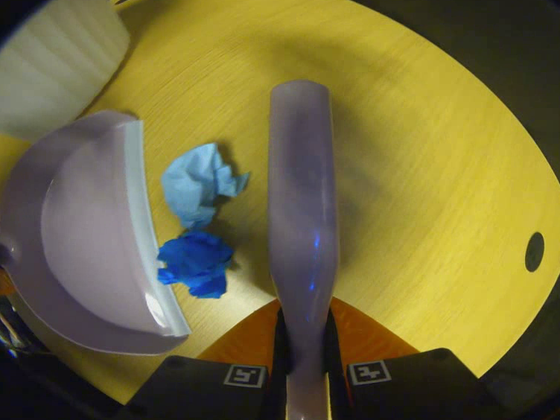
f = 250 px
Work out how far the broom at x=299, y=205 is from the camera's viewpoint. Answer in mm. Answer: 92 millimetres.
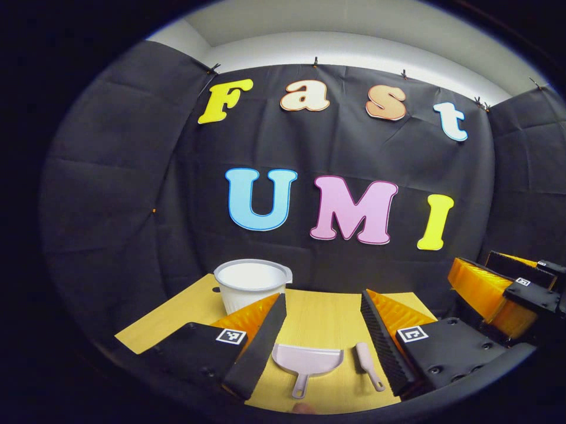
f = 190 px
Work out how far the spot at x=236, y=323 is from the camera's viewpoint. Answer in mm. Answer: 87 millimetres.
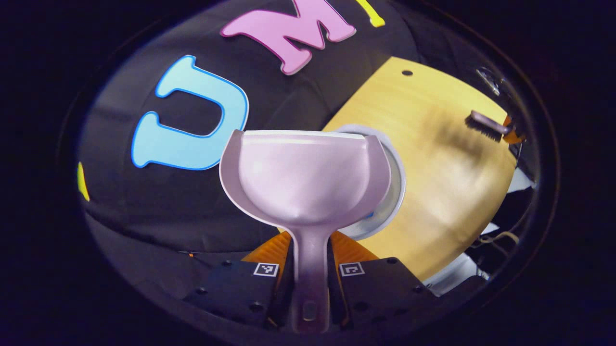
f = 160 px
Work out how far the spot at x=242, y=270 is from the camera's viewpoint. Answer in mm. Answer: 65 millimetres.
